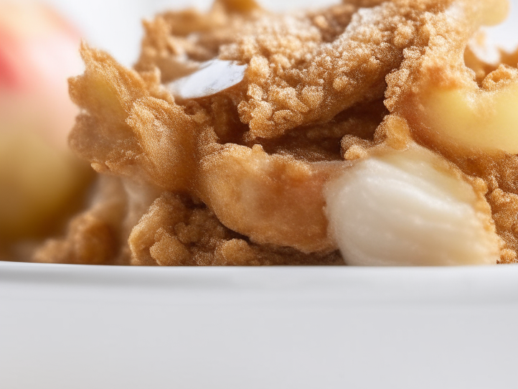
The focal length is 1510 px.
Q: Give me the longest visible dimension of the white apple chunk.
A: 3.1 centimeters
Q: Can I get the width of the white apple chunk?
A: 2.1 centimeters
